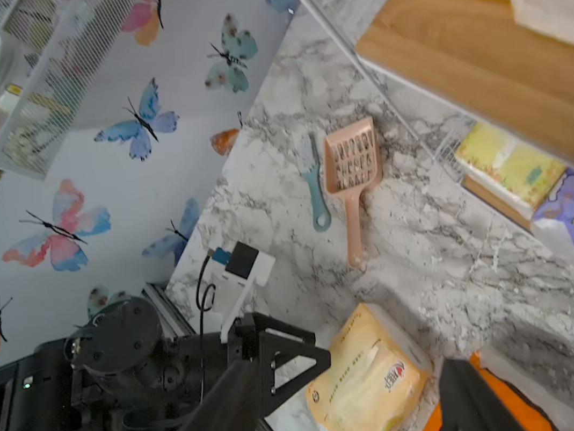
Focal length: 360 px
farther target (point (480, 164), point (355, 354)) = point (355, 354)
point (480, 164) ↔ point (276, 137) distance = 388 millimeters
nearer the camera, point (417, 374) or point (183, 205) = point (417, 374)
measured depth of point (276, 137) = 644 millimeters
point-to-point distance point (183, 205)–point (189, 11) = 355 millimeters
